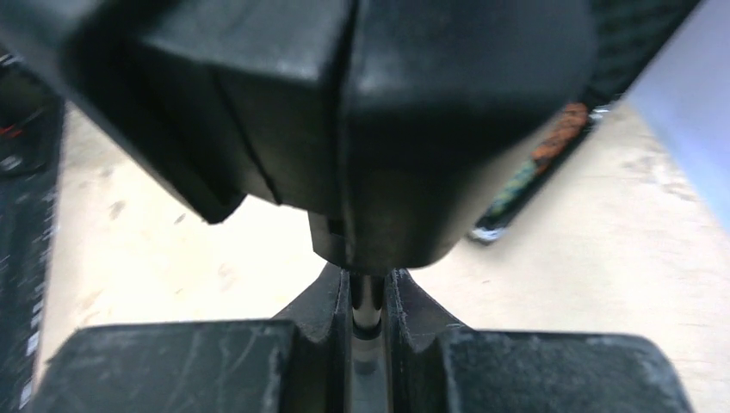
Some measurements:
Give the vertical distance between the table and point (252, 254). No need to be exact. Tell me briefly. It's 0 cm up.
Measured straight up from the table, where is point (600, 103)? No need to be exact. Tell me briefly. Its height is 4 cm.
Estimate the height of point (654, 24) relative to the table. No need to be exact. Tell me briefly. It's 12 cm up.
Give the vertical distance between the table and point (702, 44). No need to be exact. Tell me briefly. It's 8 cm up.
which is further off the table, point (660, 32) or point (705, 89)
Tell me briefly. It's point (660, 32).
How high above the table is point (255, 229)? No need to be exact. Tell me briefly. Its height is 0 cm.
